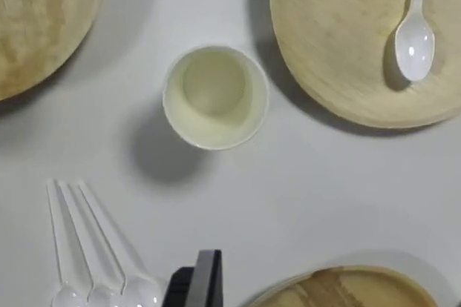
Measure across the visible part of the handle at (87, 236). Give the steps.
Real size ≈ 12.0 cm
Edges: (62, 182), (114, 292)
Size in pixels = √((114 − 62)² + (292 − 182)²) = 122 px
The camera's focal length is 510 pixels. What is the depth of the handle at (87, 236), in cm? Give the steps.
Depth = focal length × real size ÷ size in pixels = 510 × 12.0 ÷ 122 = 50.2 cm
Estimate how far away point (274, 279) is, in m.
0.528
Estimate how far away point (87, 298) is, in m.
0.507
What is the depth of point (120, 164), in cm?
47.1
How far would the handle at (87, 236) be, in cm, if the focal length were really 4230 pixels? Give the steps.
Depth = focal length × real size ÷ size in pixels = 4230 × 12.0 ÷ 122 = 416.1 cm
